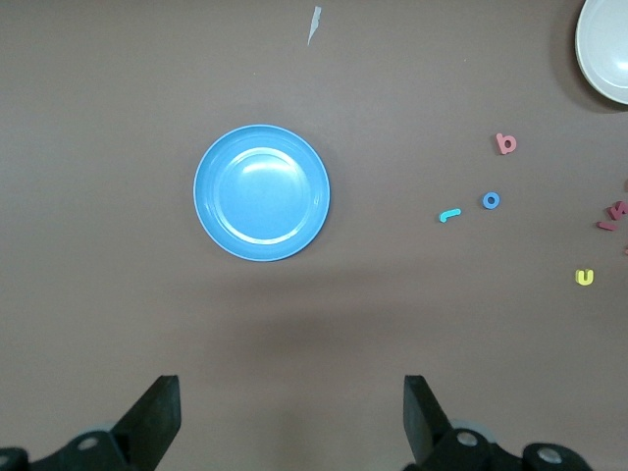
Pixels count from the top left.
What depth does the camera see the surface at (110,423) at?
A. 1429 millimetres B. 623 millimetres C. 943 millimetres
B
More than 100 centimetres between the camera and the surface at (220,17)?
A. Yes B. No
B
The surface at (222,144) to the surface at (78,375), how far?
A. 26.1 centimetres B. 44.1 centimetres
B
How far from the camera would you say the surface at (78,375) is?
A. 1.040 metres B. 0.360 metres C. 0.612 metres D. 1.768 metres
C
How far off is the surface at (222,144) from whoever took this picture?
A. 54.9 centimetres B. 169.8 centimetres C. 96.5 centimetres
A
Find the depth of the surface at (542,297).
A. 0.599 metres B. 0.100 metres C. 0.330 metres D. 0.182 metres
A
